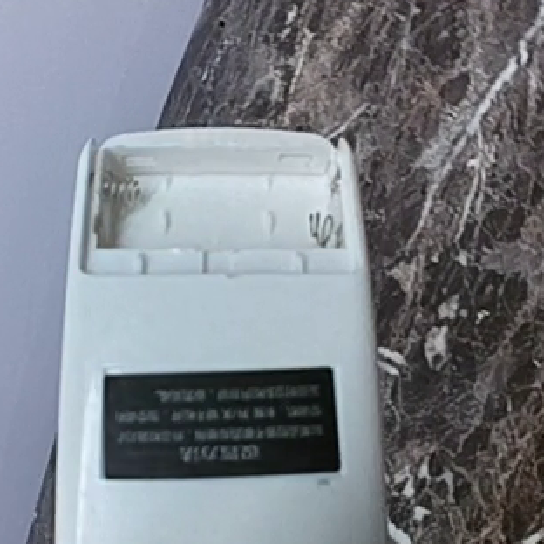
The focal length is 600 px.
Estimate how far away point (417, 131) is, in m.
0.247
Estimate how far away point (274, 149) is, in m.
0.113
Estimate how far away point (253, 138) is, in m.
0.114
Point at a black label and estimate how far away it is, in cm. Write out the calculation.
Location: (220, 422)
Edges: (103, 428), (334, 420)
Apparent span = sqrt((334 - 103)^2 + (428 - 420)^2) = 231 px
Real span: about 3.6 cm
Distance = focal length * real span / apparent span = 600 * 3.6 / 231 = 9.4 cm
